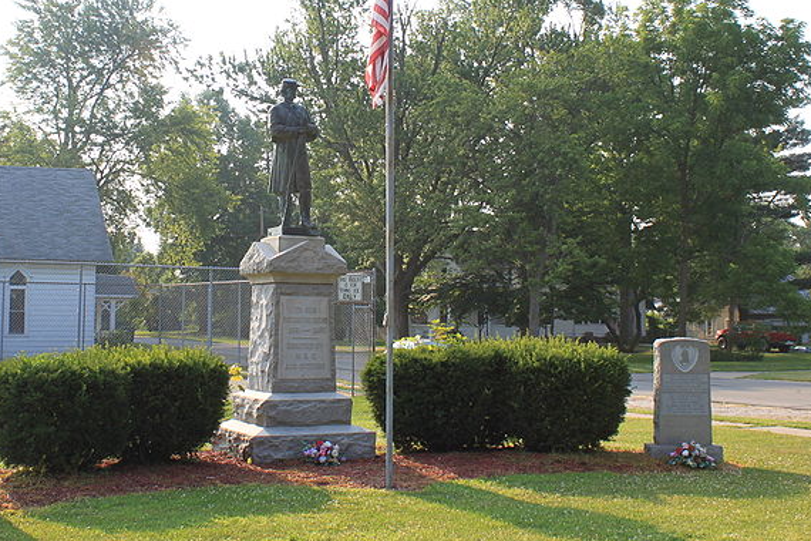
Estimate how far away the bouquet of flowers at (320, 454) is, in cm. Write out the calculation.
Opposite edges: (303, 453), (340, 453)
Real span ≈ 40.1 cm
Span in the image = 340 - 303 = 37 px
Focal length ≈ 1010 px
Distance from the camera = focal length * real span / span in the image = 1010 * 40.1 / 37 = 1094.6 cm
